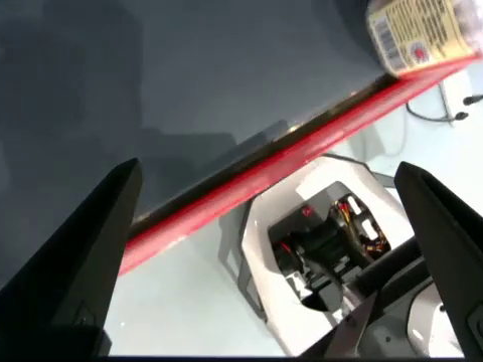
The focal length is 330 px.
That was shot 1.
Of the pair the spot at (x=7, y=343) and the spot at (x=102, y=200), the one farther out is the spot at (x=102, y=200).
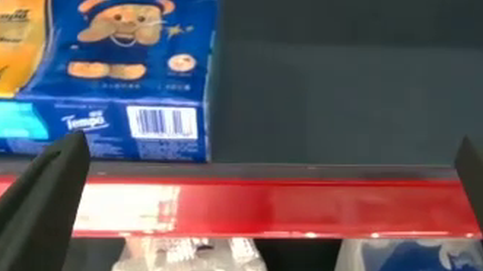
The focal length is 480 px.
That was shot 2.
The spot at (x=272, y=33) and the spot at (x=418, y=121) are 5.9 inches apart.
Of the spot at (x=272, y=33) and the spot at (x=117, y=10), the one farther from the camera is the spot at (x=272, y=33).
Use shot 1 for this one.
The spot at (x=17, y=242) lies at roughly 8.1 inches from the camera.
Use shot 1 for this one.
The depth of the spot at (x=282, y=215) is 39.5 inches.
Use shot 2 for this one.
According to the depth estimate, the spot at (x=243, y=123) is 13.6 inches from the camera.
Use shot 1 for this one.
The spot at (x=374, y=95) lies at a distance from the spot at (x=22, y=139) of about 8.9 inches.
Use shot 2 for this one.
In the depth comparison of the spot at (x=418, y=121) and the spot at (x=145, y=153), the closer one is the spot at (x=145, y=153).
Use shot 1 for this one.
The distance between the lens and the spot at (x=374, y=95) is 8.6 inches.
